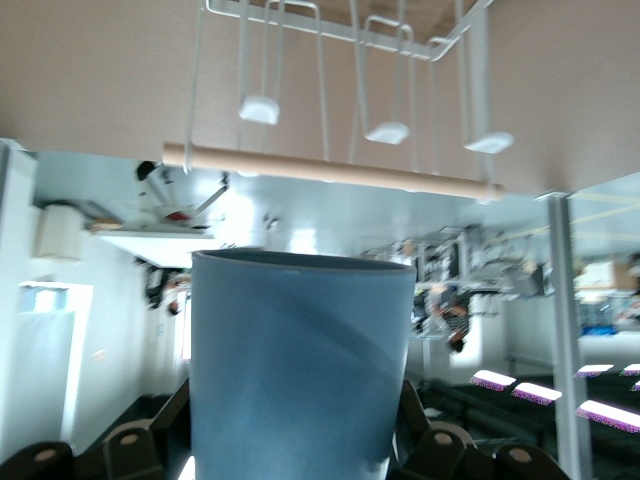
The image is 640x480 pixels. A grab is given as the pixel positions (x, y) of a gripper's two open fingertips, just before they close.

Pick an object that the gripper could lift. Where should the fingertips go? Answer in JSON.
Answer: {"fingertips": [[247, 79], [280, 47]]}

